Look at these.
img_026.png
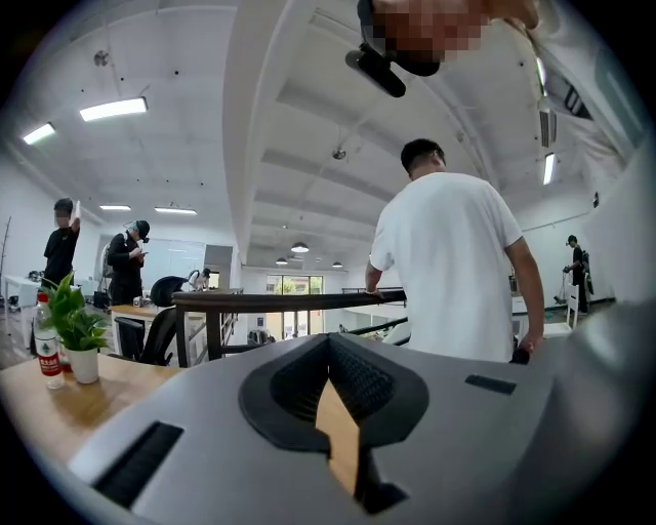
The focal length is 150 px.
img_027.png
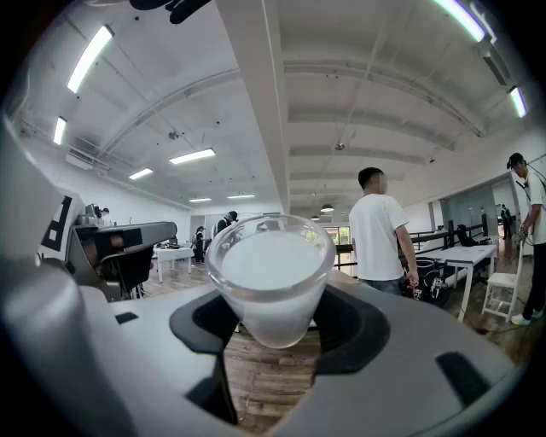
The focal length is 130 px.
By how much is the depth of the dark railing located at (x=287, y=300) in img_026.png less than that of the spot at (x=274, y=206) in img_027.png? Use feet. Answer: 18.5
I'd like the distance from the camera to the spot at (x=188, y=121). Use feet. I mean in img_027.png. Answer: 7.3
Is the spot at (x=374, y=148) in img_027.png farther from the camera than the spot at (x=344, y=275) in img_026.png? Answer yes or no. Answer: No
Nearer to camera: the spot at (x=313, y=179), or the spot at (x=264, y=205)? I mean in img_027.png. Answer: spot at (x=313, y=179)
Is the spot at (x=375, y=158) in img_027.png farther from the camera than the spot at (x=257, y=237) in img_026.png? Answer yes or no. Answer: No
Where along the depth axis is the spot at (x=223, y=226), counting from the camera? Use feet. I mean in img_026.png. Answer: 14.7
